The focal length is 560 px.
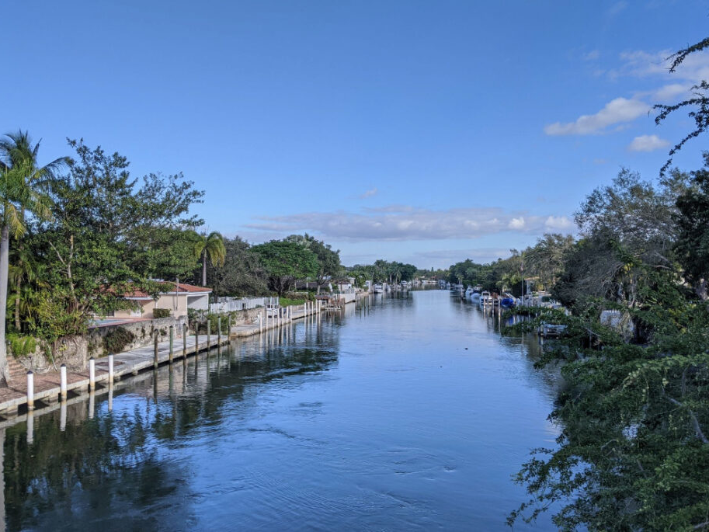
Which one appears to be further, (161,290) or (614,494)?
(161,290)

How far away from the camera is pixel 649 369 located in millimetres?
6295

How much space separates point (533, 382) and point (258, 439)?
19188 mm

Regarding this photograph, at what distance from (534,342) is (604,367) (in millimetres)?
48591

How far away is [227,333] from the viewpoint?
164 ft

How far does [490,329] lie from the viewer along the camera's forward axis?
69213 mm

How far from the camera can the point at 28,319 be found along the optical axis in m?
28.2

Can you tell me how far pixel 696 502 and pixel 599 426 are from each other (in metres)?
2.21

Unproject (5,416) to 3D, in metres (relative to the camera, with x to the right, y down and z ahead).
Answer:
(-13.72, 5.94, 22.53)

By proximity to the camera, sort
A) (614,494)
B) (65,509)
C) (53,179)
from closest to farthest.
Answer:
(614,494)
(65,509)
(53,179)

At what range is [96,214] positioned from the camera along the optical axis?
3193cm

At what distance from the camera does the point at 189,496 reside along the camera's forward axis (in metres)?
16.1

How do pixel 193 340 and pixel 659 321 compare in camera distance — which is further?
pixel 193 340

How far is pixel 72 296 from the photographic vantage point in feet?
97.2

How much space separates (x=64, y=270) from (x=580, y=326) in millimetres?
27875

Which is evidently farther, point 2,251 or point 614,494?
point 2,251

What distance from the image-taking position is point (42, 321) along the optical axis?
28124mm

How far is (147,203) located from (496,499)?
26.1 m

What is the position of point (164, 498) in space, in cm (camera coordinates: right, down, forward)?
(-530, 649, 1583)

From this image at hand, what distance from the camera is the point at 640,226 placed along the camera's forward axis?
30.4 meters

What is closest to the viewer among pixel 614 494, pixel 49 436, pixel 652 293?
pixel 614 494

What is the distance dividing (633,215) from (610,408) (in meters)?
25.1

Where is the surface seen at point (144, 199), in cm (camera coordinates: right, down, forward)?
(-1264, -401, 3418)
